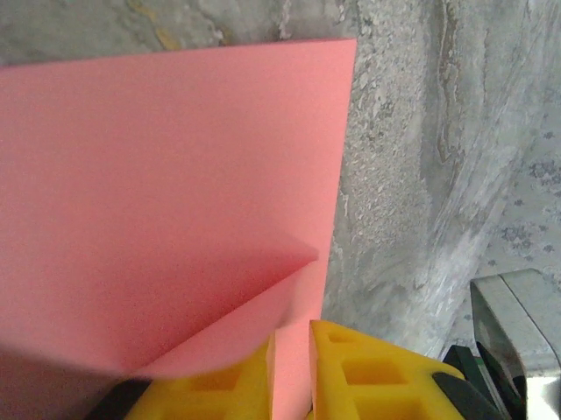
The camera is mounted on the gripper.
Please say distance from gripper finger tip until the paper at pixel x=170, y=178. (in millimeters) Format: JSON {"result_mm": 59}
